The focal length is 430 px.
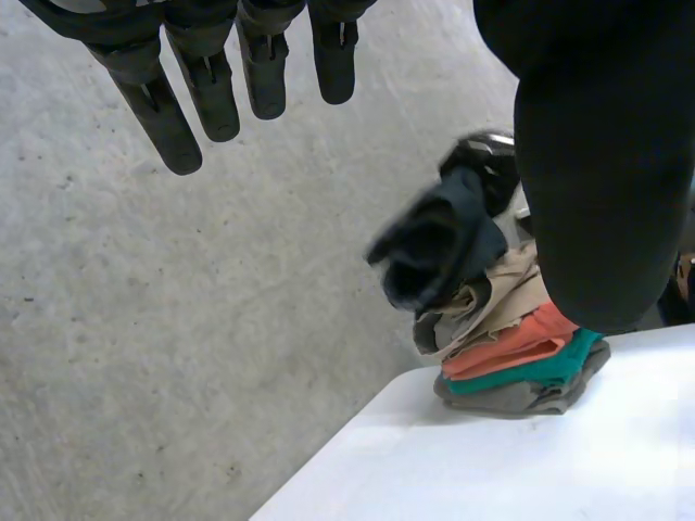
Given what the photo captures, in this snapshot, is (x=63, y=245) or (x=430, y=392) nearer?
(x=63, y=245)

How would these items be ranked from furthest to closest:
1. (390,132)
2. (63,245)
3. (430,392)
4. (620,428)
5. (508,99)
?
(508,99)
(390,132)
(430,392)
(63,245)
(620,428)

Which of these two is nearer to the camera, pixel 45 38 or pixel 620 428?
pixel 620 428

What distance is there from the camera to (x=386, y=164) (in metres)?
1.175

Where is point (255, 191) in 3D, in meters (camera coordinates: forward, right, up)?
(0.842, -0.183, 0.144)

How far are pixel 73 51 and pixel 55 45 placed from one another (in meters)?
0.023

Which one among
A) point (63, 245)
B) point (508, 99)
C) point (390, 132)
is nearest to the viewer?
point (63, 245)

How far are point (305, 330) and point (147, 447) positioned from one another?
336 millimetres

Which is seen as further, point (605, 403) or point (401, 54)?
point (401, 54)

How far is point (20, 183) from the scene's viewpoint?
569 mm

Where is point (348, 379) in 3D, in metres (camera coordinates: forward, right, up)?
(0.867, -0.001, -0.234)

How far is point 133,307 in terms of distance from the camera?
24.57 inches

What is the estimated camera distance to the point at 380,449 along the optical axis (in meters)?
0.664

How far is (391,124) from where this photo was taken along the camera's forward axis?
125.4 centimetres

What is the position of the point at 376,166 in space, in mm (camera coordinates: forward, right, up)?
(1143, 74, 262)

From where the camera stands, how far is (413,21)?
5.082 feet

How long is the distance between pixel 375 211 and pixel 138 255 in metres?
0.597

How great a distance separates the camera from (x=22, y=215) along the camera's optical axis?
561mm

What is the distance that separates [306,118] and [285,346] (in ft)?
1.779

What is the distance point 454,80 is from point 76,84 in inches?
54.02

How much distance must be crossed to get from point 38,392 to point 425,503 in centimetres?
48.6

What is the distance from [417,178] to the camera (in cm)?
126.6

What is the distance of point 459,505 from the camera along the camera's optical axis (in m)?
0.460
